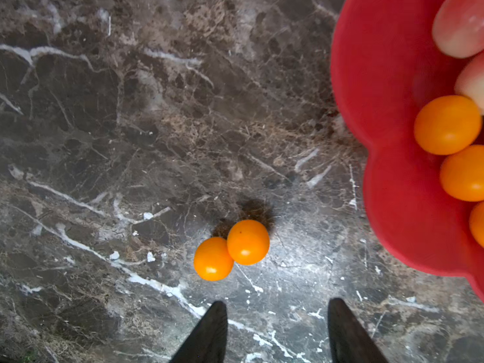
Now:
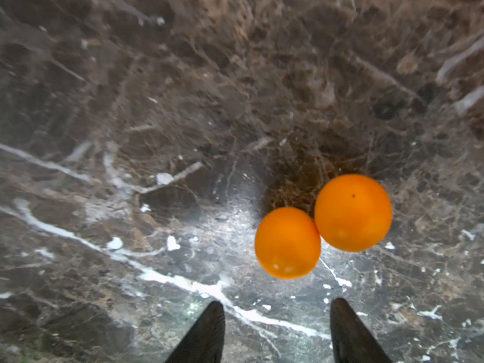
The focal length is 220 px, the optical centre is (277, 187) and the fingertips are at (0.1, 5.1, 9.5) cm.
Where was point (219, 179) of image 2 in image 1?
[179, 218]
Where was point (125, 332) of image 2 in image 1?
[115, 321]
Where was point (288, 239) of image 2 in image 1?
[217, 257]
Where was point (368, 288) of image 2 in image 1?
[274, 294]
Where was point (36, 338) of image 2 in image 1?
[52, 323]
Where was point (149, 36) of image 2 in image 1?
[144, 140]
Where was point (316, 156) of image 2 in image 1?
[235, 207]
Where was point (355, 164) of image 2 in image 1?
[257, 213]
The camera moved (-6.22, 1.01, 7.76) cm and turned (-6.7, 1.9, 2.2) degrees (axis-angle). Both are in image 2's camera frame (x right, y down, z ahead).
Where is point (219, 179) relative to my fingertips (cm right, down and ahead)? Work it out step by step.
Match in image 1: (179, 218)
Lens distortion: small
Without the rotation = (179, 218) rotated by (6.7, -1.9, -2.2) degrees = (172, 196)
Parallax in x = 172 - 219 = -47 px
Pixels from centre = 172 - 277 = -105 px
Depth = (focal length * move right - pixels from centre * move ahead) / parallax = (220 * (-6.22) - (-105) * 7.76) / (-47) = (-1368.4 - (-814.8)) / (-47) = -553.6 / (-47) = 11.8 cm
Right of the camera = (x - centre x) * depth / focal length = (219 - 277) * 11.8 / 220 = -3.1 cm
Down from the camera = (y - centre y) * depth / focal length = (179 - 187) * 11.8 / 220 = -0.4 cm
Offset = (right, down, depth) - fingertips = (-3.1, -0.4, 11.8) - (0.1, 5.1, 9.5) = (-3.2, -5.5, 2.3) cm
Would the fingertips close on that exact spot? no
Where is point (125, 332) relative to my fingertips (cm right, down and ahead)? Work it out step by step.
Match in image 1: (115, 321)
Lens distortion: small, but non-square pixels can throw off triangulation
Depth by eye ~ 16.6 cm
Right of the camera ~ -11.5 cm
Down from the camera ~ 10.2 cm
Offset = (right, down, depth) - fingertips = (-11.5, 10.2, 16.6) - (0.1, 5.1, 9.5) = (-11.6, 5.1, 7.1) cm
Would the fingertips close on that exact spot? no
